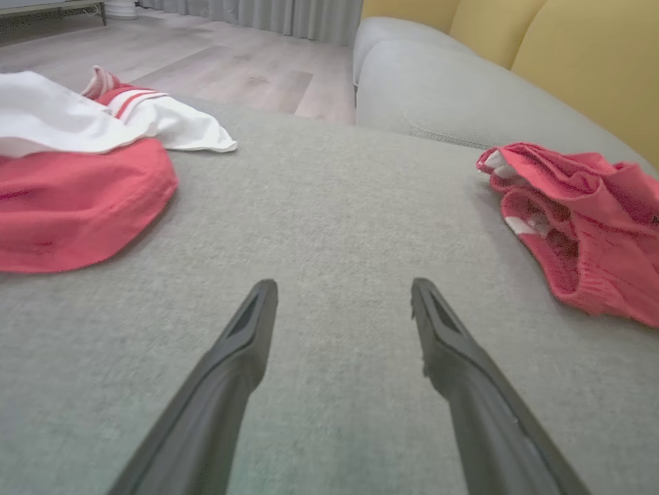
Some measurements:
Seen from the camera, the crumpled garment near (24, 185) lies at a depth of 6 inches.
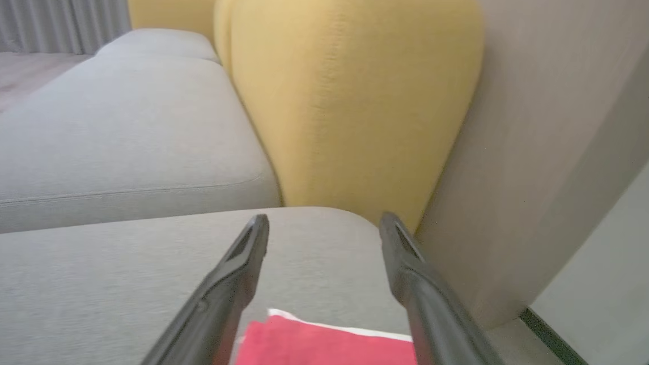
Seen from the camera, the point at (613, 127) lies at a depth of 15 inches.
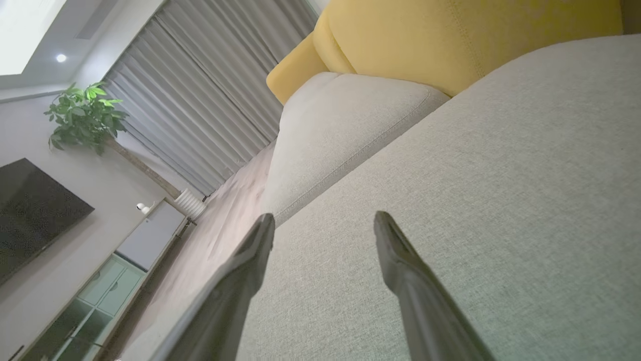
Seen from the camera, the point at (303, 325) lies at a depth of 9 inches.
